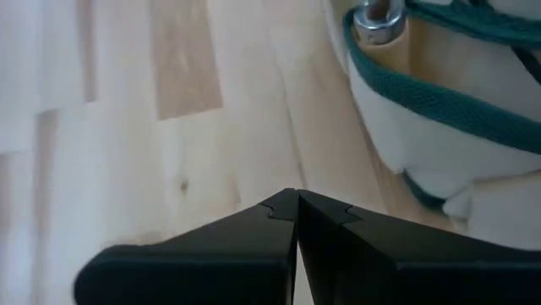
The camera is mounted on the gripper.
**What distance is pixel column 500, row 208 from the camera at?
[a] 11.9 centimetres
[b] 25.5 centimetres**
a

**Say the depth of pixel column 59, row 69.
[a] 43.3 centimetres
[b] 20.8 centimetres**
b

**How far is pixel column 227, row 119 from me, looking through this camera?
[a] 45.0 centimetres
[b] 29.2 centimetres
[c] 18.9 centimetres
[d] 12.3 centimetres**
c

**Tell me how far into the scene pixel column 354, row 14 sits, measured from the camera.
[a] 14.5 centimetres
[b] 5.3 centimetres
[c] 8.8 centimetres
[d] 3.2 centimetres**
c

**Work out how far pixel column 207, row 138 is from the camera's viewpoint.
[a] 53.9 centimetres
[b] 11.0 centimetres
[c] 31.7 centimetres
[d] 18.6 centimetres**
d

